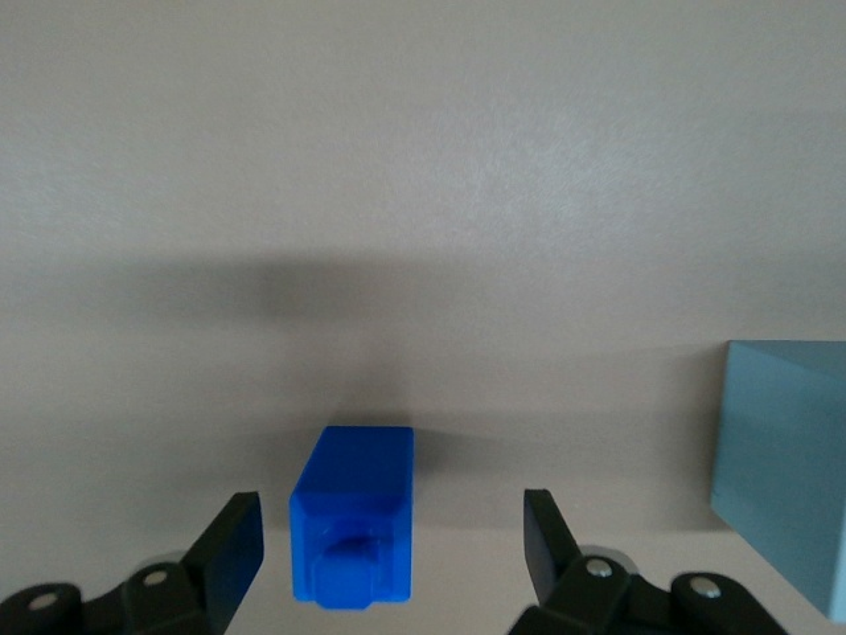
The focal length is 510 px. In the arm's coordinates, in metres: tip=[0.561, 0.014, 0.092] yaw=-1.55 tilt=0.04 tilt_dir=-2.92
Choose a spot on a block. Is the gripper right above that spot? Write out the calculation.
Block: pixel (780, 468)
Going straight down, the gripper lands at: (408, 394)
Error right in the image: about 0.157 m
Error up in the image: about -0.021 m
Image right, in the arm's axes = (cos(yaw), sin(yaw)) = (cos(-1.55), sin(-1.55)) = (0.021, -1.000)
Image up, in the arm's axes = (-sin(yaw), cos(yaw)) = (1.000, 0.021)
Move = error right * image right + error up * image up = 0.157 * (0.021, -1.000) + (-0.021) * (1.000, 0.021) = (-0.018, -0.157) m
New position = tip + move = (0.561, 0.014) + (-0.018, -0.157) = (0.543, -0.143) m
Distance to move = sqrt((-0.018)^2 + (-0.157)^2) = 0.158 m
Lined up (within 0.02 m)? 0.158 >= 0.02, so no
